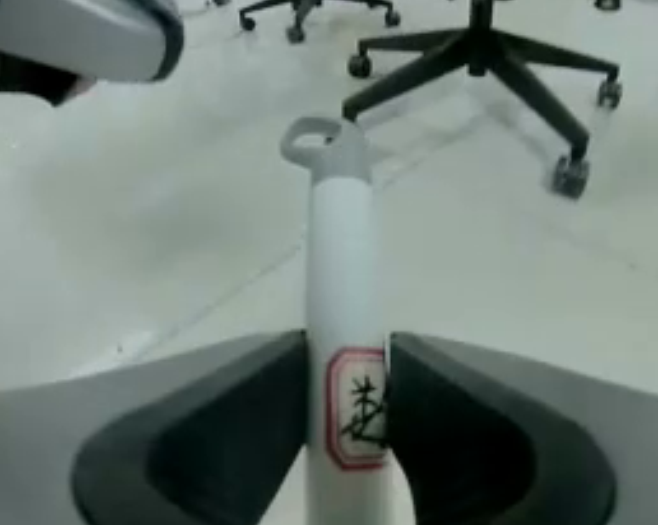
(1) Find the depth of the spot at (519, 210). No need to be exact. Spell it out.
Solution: Fifty-two centimetres.
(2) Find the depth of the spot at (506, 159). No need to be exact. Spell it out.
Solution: Sixty-one centimetres.
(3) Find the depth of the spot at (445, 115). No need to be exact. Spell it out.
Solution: Seventy-two centimetres.
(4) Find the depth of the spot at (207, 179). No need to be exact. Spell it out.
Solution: Sixty-four centimetres.
